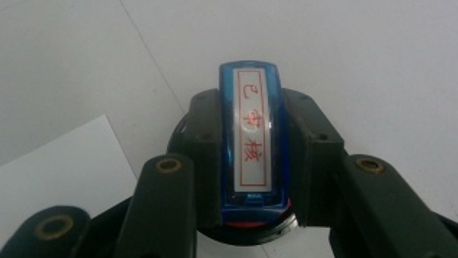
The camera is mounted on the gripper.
Next: overall length of the red-lettered white label at (252, 130). Use mm. Number only.
Answer: 33
How far does the camera sit from the red-lettered white label at (252, 130)? Use mm. Number only.
Answer: 83
